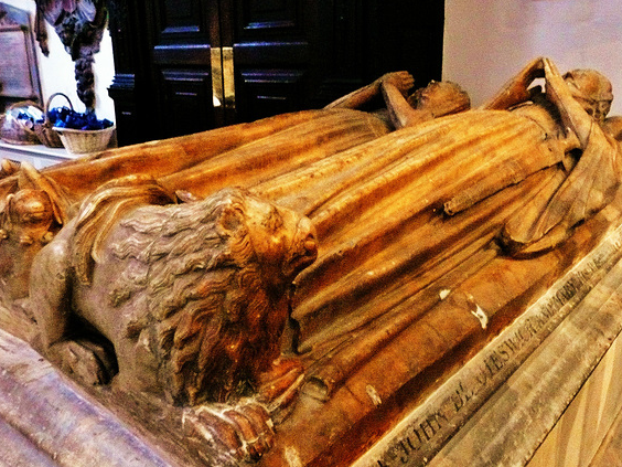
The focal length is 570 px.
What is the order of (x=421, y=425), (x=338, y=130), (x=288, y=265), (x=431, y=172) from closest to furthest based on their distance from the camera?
(x=288, y=265)
(x=421, y=425)
(x=431, y=172)
(x=338, y=130)

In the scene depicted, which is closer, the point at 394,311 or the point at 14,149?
the point at 394,311

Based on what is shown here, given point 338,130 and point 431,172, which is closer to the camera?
point 431,172

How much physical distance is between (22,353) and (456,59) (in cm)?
220

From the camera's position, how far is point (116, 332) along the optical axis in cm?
83

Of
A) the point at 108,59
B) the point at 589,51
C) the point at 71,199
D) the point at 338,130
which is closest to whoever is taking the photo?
the point at 71,199

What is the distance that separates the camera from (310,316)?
1.01m

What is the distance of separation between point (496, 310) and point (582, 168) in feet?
2.18

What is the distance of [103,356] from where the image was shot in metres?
0.94

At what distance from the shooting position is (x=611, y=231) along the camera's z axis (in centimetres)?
172

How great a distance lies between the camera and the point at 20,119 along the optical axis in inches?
178

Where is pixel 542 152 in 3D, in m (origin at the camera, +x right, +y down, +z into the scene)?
(0.68, -0.24, 1.67)

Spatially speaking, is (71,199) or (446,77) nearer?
(71,199)

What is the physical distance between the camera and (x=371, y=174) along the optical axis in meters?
1.29

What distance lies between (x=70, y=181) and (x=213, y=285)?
65cm

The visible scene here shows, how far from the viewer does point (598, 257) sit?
1.62m

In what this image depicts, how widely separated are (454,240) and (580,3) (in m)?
1.54

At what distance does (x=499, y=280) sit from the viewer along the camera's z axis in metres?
1.31

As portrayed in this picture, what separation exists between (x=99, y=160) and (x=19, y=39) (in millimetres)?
4301

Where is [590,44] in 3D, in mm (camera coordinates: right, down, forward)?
(1148, -774, 2314)

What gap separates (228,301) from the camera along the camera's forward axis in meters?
0.74

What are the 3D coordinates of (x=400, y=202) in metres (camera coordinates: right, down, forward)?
(0.20, -0.07, 1.28)

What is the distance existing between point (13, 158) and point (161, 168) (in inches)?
148
